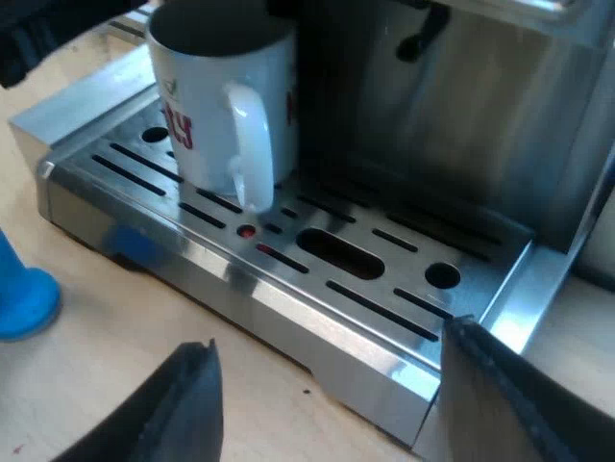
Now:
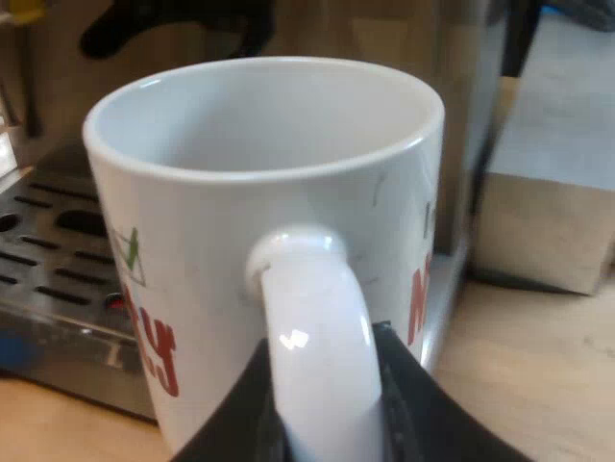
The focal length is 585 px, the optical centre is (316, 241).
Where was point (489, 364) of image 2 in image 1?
[575, 356]
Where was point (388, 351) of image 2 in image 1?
on the gripper
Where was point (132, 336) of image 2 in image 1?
[255, 262]
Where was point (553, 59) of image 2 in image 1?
out of view
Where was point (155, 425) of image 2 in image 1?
[257, 339]
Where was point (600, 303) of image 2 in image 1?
out of view
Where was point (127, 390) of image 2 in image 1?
[243, 307]
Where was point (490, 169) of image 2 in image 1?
out of view
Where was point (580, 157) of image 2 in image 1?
out of view
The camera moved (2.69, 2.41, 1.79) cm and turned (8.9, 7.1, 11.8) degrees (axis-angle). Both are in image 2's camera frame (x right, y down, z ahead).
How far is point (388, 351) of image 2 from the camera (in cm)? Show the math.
Same point in image 1: it moves with the camera, so can't triangulate
Depth ≈ 9.4 cm
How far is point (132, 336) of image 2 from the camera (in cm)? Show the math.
Same point in image 1: (255, 262)
Lens distortion: small
Without the rotation = (255, 262) rotated by (-8.9, -7.1, -11.8) degrees = (194, 375)
Disparity in x = 194 - 132 = 62 px
Pixels from centre = 194 - 316 = -122 px
Depth = (focal length · move right - pixels from centre · move ahead) / disparity = (585 · 2.69 - (-122) · 1.79) / 62 = (1573.65 - (-218.38)) / 62 = 1792.03 / 62 = 28.9 cm
